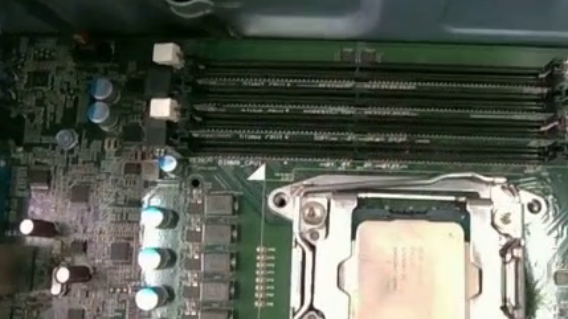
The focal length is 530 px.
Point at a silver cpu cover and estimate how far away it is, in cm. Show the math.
Position in the image: (408, 266)
Endpoints: (291, 279), (523, 279)
Apparent size = 523 − 291 = 232 px
Actual size ≈ 8.2 cm
Distance from the camera = focal length × actual size ÷ apparent size = 530 × 8.2 ÷ 232 = 18.7 cm
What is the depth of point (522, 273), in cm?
18.7
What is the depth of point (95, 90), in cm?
19.1
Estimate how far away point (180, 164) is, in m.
0.19
